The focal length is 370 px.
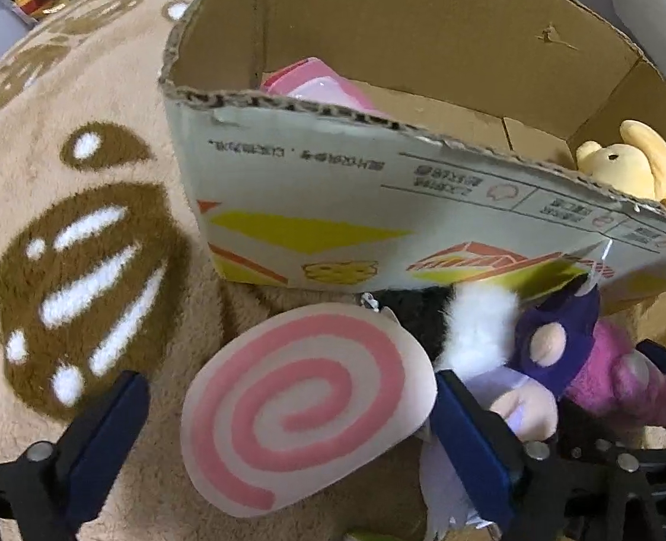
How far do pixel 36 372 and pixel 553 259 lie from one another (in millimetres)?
216

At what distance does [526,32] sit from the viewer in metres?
0.155

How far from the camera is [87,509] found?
0.179 ft

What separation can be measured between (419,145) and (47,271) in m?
0.171

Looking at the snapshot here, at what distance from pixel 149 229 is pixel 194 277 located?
34 millimetres

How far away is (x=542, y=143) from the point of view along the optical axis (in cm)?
22.4

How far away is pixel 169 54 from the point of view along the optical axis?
57 mm

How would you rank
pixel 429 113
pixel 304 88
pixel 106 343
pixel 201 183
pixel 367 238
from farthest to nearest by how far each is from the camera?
pixel 429 113, pixel 304 88, pixel 106 343, pixel 367 238, pixel 201 183

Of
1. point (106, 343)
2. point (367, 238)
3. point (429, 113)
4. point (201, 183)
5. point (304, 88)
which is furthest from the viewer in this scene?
point (429, 113)

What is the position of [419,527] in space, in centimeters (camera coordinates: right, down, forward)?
(4.2, 11.2, 13.0)

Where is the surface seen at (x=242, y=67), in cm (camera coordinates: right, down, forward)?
(-3.5, -8.5, 13.2)

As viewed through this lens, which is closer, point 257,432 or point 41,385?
point 257,432

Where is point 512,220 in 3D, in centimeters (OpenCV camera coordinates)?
(4.8, -1.3, 8.8)

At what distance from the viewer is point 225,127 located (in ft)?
0.202

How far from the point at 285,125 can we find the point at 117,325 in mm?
126

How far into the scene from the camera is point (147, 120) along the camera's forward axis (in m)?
0.174

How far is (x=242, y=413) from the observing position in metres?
0.094

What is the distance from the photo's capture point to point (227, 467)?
8.7 centimetres

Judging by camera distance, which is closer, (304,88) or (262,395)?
(262,395)

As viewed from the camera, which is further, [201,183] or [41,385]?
[41,385]

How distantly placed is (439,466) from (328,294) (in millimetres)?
87

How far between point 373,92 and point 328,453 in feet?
0.657

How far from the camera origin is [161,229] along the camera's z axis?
0.514 feet
